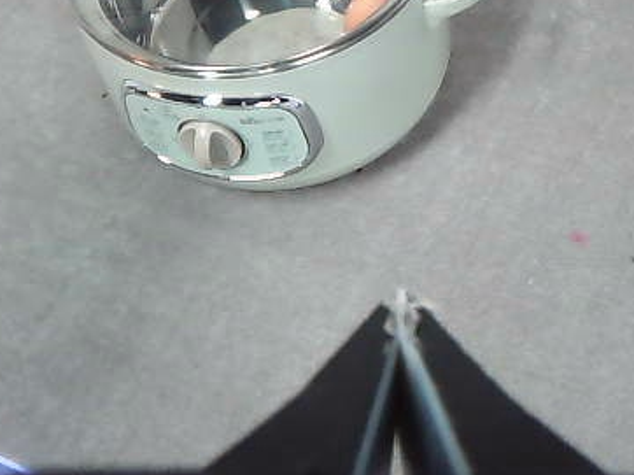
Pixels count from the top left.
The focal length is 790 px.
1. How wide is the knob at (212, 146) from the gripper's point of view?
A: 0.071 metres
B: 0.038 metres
B: 0.038 metres
